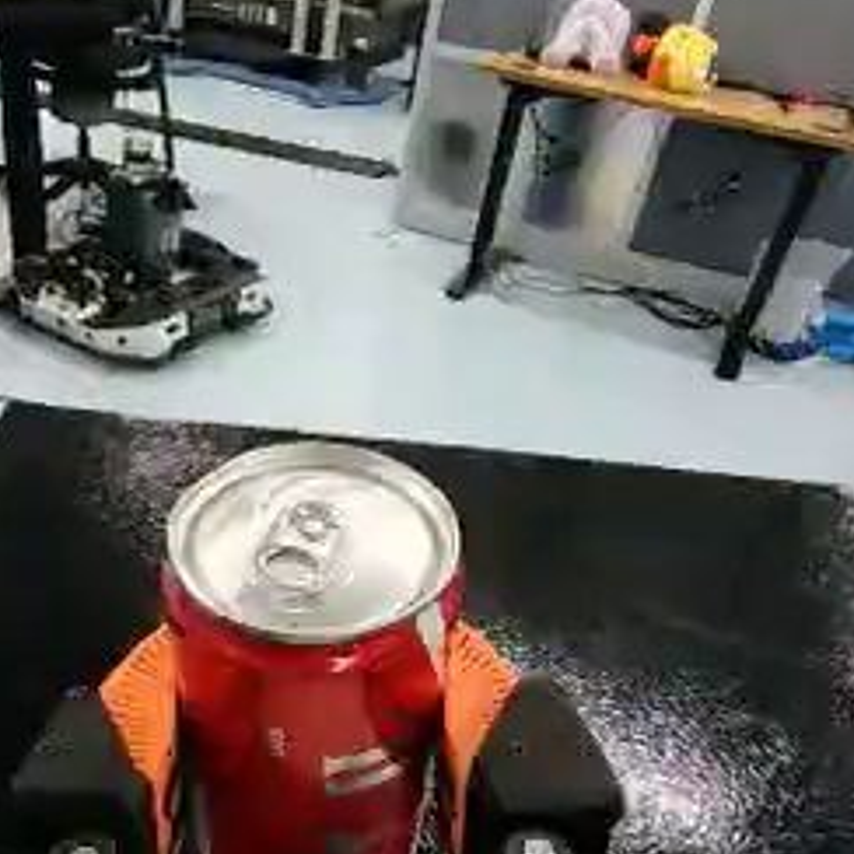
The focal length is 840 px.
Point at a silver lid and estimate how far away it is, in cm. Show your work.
Location: (313, 544)
Edges: (169, 542), (460, 542)
Span in pixels = 460 - 169 = 291 px
Real span ≈ 5.9 cm
Depth = focal length · real span / span in pixels = 840 · 5.9 / 291 = 17.0 cm
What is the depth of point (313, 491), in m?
0.18
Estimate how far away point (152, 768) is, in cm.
14.6
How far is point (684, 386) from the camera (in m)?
2.48
